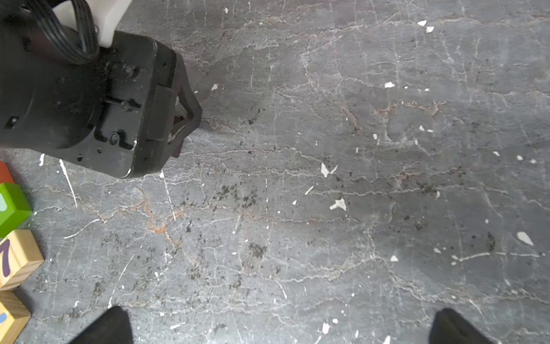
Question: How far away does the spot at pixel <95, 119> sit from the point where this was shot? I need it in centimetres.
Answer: I'd estimate 15.6 cm.

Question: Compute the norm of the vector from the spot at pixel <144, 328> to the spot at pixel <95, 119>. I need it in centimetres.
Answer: Around 14.6 cm, point to point.

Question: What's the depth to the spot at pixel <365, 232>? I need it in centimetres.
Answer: The spot at pixel <365, 232> sits about 21.0 cm away.

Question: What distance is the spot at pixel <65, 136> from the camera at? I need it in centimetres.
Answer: Somewhere near 14.6 cm.

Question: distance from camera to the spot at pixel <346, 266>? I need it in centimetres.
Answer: Approximately 20.9 cm.

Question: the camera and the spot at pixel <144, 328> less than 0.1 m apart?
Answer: No

